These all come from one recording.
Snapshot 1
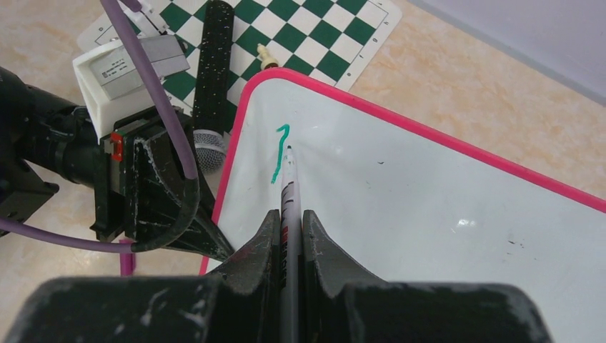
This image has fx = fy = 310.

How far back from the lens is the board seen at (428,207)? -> 20 cm
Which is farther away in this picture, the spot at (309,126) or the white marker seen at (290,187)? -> the spot at (309,126)
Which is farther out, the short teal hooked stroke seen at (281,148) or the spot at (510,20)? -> the spot at (510,20)
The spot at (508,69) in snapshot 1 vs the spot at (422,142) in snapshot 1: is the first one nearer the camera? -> no
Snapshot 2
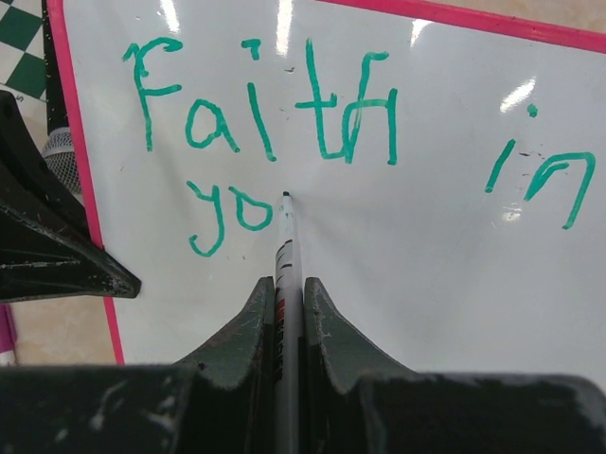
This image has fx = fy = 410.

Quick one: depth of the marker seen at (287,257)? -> 16 cm
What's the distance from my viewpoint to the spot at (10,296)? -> 22 cm
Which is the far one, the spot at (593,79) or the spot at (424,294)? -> the spot at (424,294)
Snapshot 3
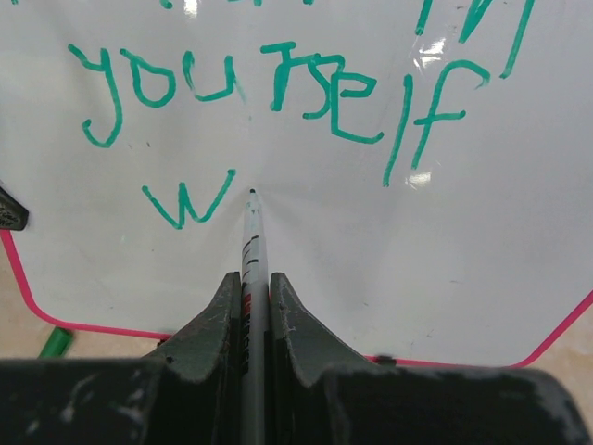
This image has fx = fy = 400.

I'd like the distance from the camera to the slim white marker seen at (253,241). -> 16 cm
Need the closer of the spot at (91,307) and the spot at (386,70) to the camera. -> the spot at (386,70)
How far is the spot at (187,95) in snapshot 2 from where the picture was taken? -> 17 cm
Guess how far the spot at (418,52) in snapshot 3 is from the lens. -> 16 cm
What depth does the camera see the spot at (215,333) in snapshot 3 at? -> 8 cm
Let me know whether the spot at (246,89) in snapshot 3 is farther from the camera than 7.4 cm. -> yes
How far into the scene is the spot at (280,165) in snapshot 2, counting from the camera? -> 19 cm
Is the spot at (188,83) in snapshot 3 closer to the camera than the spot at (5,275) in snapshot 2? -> yes
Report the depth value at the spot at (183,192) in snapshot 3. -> 20 cm
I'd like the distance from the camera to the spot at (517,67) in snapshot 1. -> 47 cm
